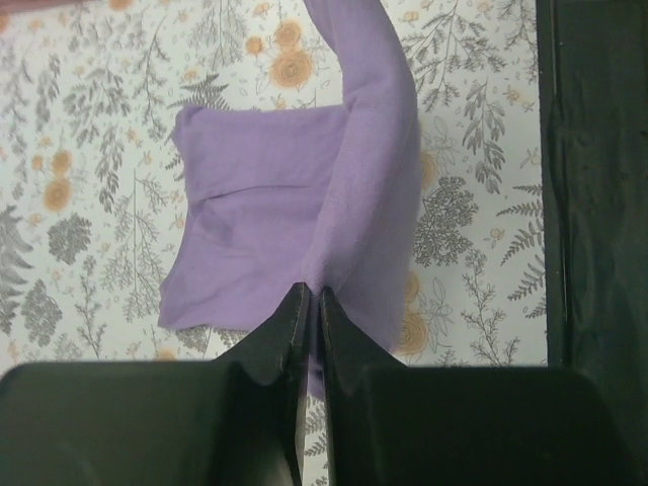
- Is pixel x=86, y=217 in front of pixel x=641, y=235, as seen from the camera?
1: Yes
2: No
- 2: No
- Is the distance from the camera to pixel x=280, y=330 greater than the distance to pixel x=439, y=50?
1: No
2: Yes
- 1: No
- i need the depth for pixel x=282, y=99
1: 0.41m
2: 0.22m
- 1: 0.41m
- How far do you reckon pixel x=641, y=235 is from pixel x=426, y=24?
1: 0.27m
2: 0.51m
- 1: 0.27m
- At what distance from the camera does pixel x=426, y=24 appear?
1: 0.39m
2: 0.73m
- 1: 0.39m
